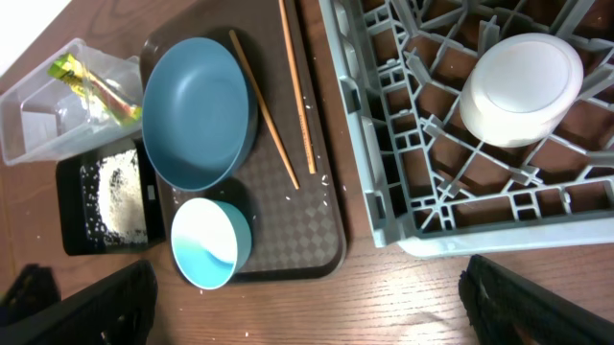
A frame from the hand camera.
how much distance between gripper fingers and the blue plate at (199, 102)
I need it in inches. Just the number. 16.5
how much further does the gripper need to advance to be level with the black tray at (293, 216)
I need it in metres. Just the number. 0.260
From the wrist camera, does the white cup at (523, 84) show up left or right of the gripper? right
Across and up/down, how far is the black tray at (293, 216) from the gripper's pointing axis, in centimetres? left by 1.6, down by 14.3
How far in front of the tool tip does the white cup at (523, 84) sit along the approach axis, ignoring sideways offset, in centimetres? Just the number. 12.7
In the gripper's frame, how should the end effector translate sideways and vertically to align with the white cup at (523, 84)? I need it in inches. right by 5.4, up by 1.6
